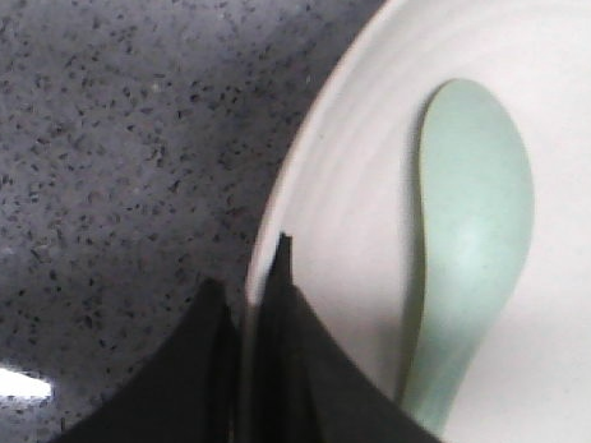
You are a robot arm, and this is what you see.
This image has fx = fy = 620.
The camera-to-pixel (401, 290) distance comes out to 17.8 centimeters.
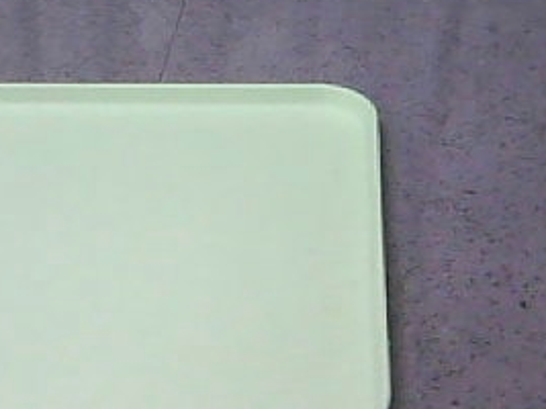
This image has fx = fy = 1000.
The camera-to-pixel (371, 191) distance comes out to 49.4 centimeters.
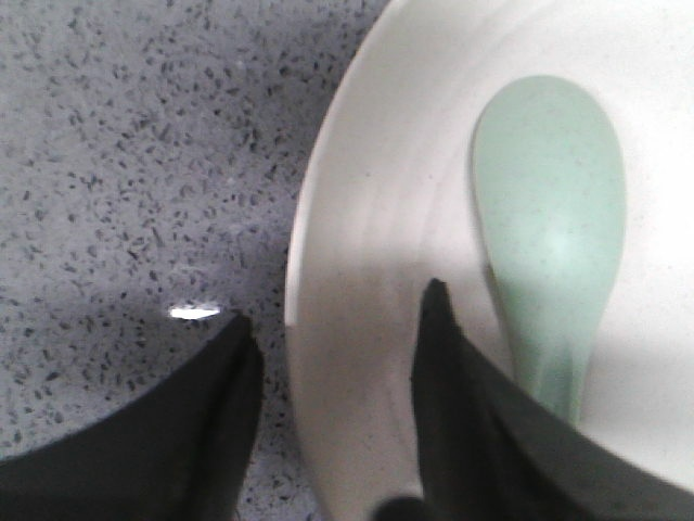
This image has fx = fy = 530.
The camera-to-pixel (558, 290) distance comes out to 13.0 centimeters.
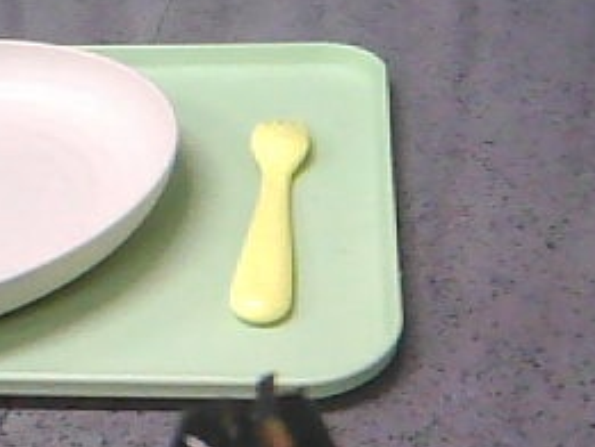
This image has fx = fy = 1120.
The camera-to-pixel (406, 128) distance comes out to 52.4 centimeters.
